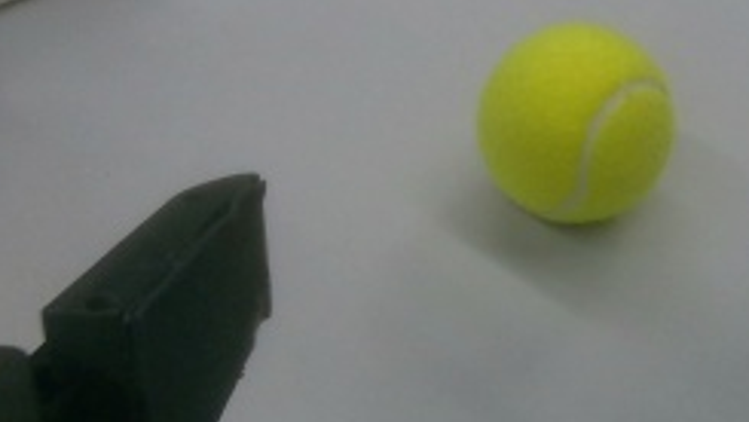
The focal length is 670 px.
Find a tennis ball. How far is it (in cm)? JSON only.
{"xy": [576, 123], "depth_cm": 20.2}
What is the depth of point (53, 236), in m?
0.244
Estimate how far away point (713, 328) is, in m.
0.215
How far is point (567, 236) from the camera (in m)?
0.242
